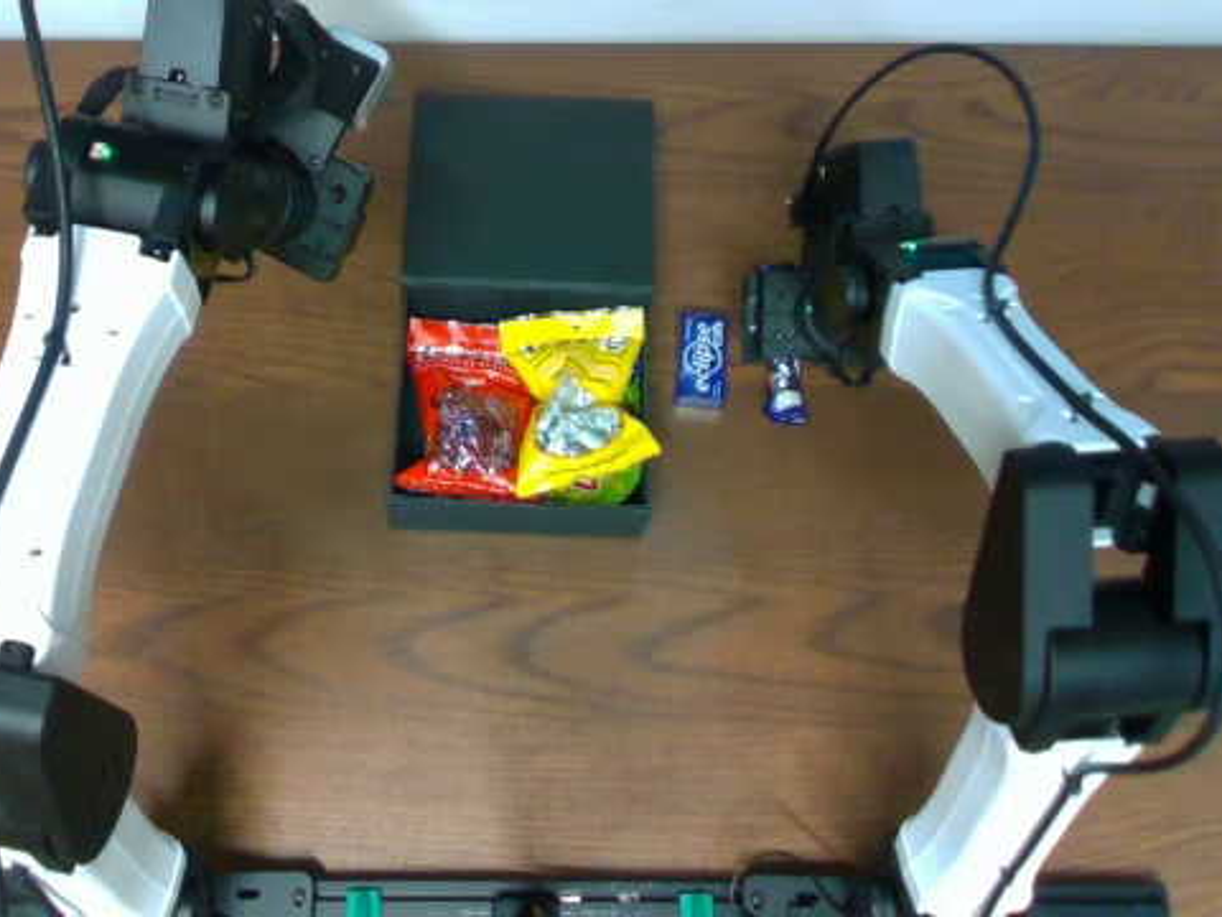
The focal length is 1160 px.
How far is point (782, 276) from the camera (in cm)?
84.3
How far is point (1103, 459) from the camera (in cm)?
49.8
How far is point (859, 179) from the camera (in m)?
0.727
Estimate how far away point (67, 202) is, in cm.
48.1
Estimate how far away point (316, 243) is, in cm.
66.1
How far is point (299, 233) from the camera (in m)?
0.658
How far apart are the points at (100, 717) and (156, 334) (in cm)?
15.6
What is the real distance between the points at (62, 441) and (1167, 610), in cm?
46.2
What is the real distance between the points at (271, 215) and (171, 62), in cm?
9.9
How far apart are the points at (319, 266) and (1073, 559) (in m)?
0.413
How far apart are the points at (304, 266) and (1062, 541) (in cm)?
41.6
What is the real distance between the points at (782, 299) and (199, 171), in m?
0.488
